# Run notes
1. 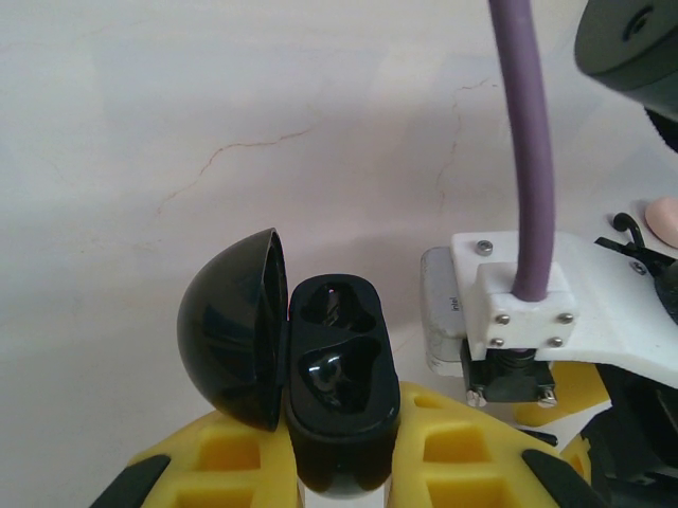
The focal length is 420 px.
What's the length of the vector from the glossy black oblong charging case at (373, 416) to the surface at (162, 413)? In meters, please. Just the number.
0.141
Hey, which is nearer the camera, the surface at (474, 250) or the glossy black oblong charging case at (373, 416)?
glossy black oblong charging case at (373, 416)
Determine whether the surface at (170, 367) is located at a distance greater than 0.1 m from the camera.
Yes
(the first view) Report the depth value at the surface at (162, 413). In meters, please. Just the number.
0.175
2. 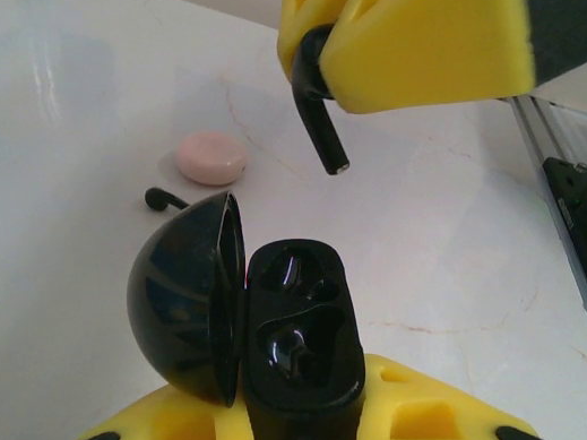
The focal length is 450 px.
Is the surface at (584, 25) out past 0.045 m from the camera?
Yes
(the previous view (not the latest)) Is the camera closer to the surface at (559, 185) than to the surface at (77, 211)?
No
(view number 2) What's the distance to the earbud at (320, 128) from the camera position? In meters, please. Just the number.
0.099
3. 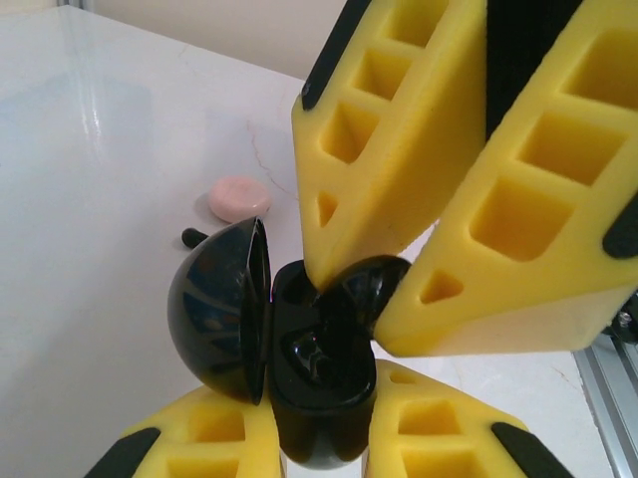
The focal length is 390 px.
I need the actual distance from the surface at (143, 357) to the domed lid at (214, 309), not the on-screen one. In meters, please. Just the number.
0.175
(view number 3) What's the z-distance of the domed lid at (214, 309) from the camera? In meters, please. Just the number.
0.065
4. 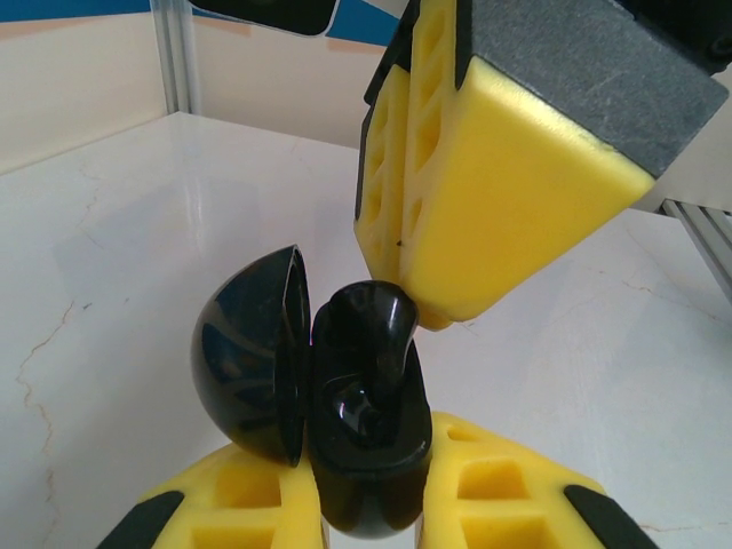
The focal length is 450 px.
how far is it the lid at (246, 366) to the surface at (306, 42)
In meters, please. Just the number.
0.663
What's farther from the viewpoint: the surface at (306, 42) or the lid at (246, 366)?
surface at (306, 42)
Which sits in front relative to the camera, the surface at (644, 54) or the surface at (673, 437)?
surface at (644, 54)
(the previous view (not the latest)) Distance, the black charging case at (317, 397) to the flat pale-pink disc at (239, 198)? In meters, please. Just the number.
0.254
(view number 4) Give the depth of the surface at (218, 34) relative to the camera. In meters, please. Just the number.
0.659
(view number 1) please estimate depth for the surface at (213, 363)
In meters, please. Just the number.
0.064
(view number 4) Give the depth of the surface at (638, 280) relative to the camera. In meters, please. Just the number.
0.416
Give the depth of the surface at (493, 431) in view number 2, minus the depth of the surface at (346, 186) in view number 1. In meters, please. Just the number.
-0.221
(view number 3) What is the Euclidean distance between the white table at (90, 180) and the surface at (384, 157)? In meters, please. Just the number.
0.311
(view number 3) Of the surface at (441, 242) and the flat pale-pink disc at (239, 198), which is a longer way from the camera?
flat pale-pink disc at (239, 198)
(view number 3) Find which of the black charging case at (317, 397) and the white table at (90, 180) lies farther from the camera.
white table
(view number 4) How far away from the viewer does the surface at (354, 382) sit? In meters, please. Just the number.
0.076
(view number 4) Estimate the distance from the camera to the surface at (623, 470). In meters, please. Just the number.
0.247
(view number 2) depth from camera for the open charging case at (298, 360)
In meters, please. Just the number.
0.076
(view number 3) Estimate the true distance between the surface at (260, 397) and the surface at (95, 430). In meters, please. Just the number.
0.158
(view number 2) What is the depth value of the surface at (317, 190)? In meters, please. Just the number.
0.335
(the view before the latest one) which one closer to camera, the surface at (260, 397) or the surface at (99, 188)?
surface at (260, 397)
